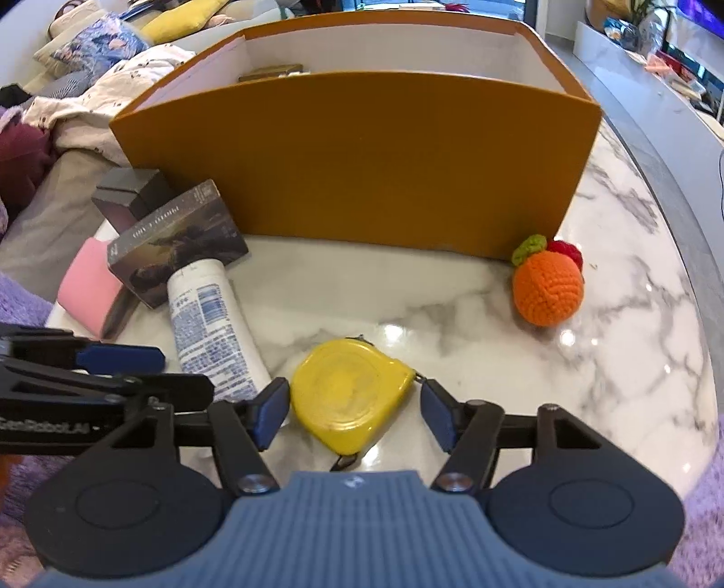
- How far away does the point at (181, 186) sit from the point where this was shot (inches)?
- 8.1 inches
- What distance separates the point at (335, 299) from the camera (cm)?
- 20.3 centimeters
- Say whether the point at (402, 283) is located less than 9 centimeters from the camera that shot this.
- No
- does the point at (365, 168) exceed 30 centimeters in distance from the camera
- No
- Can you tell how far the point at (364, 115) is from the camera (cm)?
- 14.0 centimeters
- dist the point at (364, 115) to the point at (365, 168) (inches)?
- 1.3 inches
